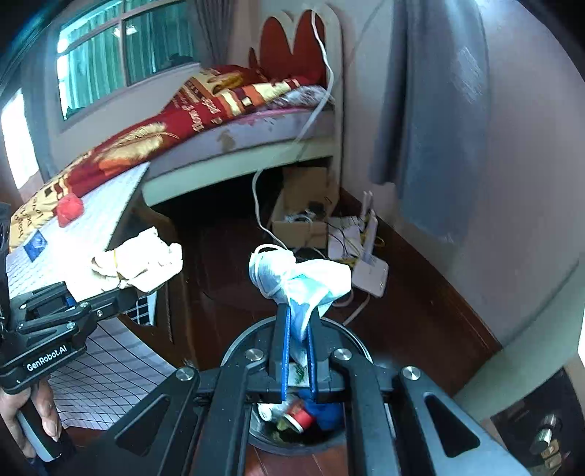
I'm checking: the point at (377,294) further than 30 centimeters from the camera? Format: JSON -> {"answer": true}
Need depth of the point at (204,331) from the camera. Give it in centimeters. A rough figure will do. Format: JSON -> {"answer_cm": 61}
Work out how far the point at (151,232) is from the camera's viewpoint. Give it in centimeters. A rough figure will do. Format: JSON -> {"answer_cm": 15}
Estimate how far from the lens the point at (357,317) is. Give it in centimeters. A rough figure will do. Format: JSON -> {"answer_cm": 62}
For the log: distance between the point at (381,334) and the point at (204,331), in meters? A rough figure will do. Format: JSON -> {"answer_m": 0.51}
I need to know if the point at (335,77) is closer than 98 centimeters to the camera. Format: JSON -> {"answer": true}
